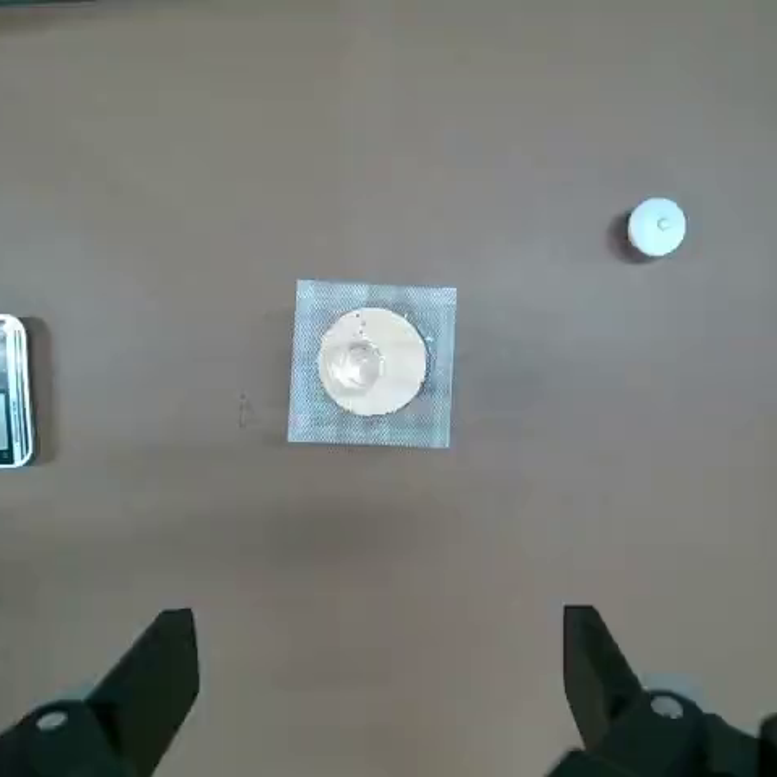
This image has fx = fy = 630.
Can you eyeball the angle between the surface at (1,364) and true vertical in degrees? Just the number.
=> 89
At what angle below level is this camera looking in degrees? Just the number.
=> 84
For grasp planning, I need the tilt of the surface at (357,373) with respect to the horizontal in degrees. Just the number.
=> 9
